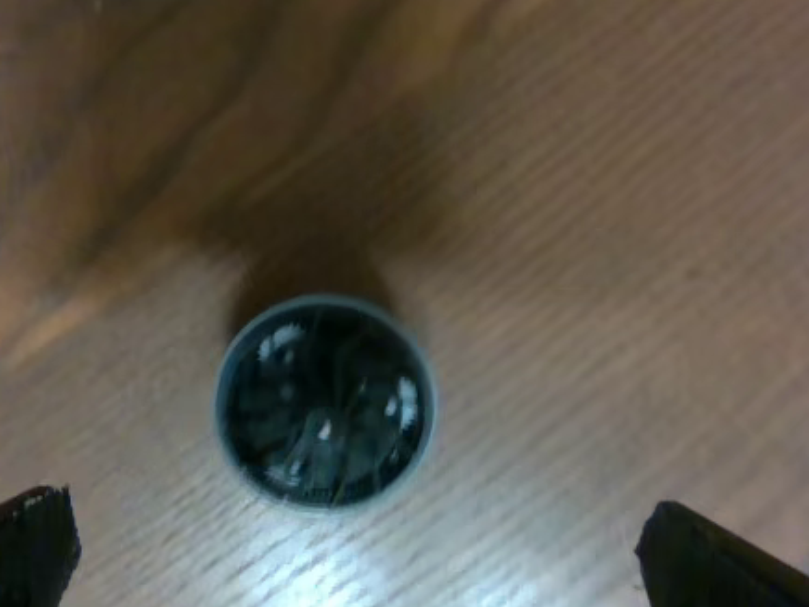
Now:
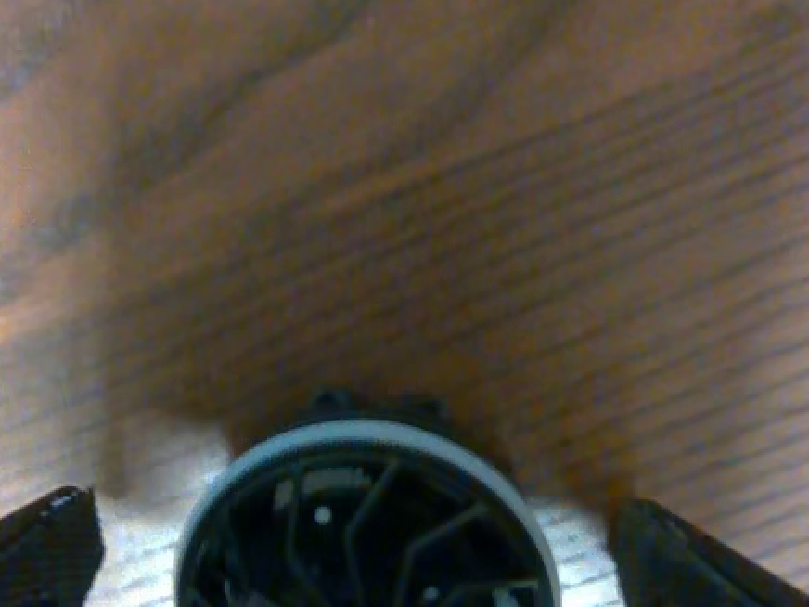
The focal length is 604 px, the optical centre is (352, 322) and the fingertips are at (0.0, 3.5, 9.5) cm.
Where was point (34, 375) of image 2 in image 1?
[87, 351]
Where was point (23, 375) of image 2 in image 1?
[79, 353]
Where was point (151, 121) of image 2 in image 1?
[132, 174]
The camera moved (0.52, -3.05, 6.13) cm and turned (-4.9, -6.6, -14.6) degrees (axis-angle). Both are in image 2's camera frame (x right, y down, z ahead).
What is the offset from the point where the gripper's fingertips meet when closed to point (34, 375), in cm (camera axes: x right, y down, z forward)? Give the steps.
In image 1: (87, 351)
Lens distortion: small
Without the rotation = (87, 351) rotated by (4.9, 6.6, 14.6) degrees = (172, 243)
Disparity in x = 172 - 34 = 138 px
Pixels from centre = 172 - 352 = -180 px
Depth = (focal length × move right - pixels from centre × move ahead) / disparity = (604 × 0.52 - (-180) × 6.13) / 138 = (314.08 - (-1103.4)) / 138 = 1417.48 / 138 = 10.3 cm
Right of the camera = (x - centre x) × depth / focal length = (34 - 352) × 10.3 / 604 = -5.4 cm
Down from the camera = (y - centre y) × depth / focal length = (375 - 322) × 10.3 / 604 = 0.9 cm
Offset = (right, down, depth) - fingertips = (-5.4, 0.9, 10.3) - (0.0, 3.5, 9.5) = (-5.4, -2.6, 0.8) cm
Between the fingers? no
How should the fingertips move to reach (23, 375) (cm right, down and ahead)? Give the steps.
In image 1: (79, 353)
Lens distortion: small
Without the rotation = (79, 353) rotated by (4.9, 6.6, 14.6) degrees = (165, 243)
Disparity in x = 165 - 23 = 142 px
Pixels from centre = 165 - 352 = -187 px
Depth = (focal length × move right - pixels from centre × move ahead) / disparity = (604 × 0.52 - (-187) × 6.13) / 142 = (314.08 - (-1146.31)) / 142 = 1460.39 / 142 = 10.3 cm
Right of the camera = (x - centre x) × depth / focal length = (23 - 352) × 10.3 / 604 = -5.6 cm
Down from the camera = (y - centre y) × depth / focal length = (375 - 322) × 10.3 / 604 = 0.9 cm
Offset = (right, down, depth) - fingertips = (-5.6, 0.9, 10.3) - (0.0, 3.5, 9.5) = (-5.6, -2.6, 0.8) cm
Between the fingers? no
